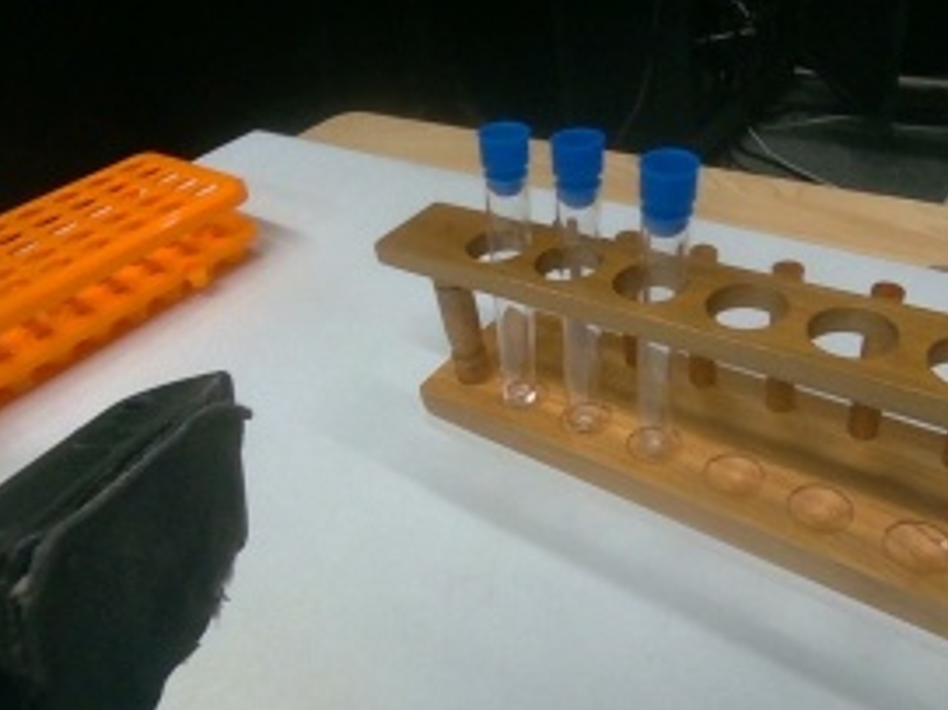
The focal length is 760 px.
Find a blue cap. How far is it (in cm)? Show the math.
Pixel: (666, 166)
Edge pixels: (669, 148), (669, 236)
Apparent span = 236 − 148 = 88 px
Actual span ≈ 2.3 cm
Depth = focal length × actual span ÷ apparent span = 760 × 2.3 ÷ 88 = 19.9 cm
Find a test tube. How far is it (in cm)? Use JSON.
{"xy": [501, 134], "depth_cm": 23.6}
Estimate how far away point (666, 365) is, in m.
0.25
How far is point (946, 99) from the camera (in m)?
1.92
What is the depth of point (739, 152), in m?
1.86
